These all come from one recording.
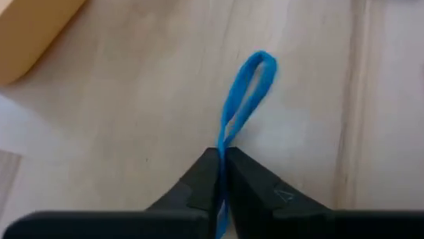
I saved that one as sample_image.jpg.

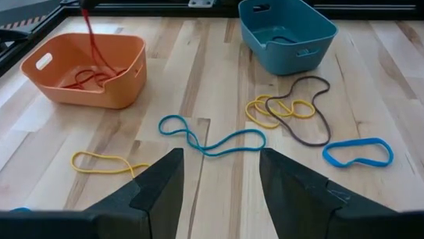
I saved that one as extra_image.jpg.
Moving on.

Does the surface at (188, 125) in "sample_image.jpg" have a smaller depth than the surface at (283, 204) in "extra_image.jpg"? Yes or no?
no

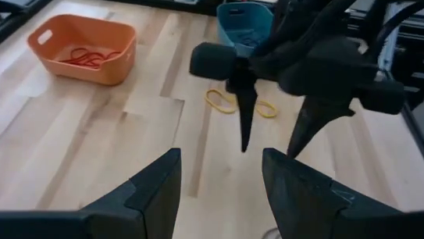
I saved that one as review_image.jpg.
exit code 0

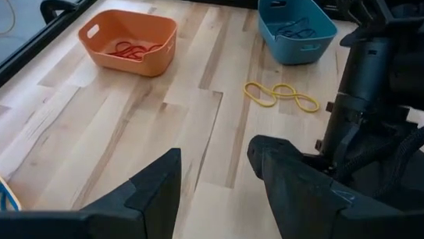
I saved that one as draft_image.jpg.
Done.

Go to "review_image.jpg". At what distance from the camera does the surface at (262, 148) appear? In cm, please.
36.2 centimetres

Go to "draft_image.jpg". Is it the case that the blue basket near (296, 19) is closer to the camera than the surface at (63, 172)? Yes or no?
no

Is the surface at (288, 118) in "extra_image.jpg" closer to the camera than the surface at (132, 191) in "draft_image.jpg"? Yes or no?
no

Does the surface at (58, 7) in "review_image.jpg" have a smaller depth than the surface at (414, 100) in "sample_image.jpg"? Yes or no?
no

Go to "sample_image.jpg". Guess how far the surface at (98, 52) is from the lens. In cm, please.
12.0 centimetres

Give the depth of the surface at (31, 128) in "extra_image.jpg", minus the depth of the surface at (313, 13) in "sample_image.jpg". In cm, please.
20.0 centimetres

